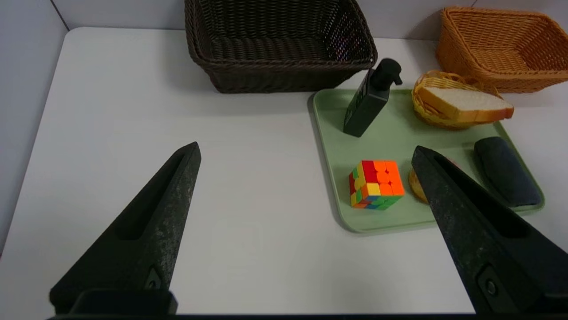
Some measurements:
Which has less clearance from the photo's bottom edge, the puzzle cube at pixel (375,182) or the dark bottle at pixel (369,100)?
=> the puzzle cube
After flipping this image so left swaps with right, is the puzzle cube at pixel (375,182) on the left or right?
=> left
